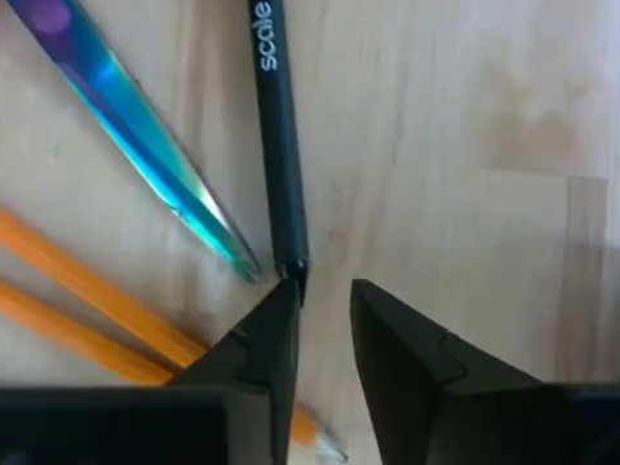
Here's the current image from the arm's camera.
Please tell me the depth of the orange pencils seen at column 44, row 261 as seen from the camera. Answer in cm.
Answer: Looks like 11.3 cm.
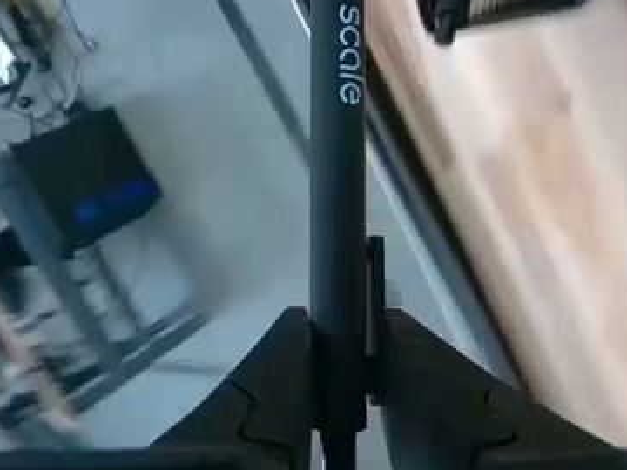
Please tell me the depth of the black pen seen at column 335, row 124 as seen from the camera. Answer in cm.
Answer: Looks like 9.6 cm.
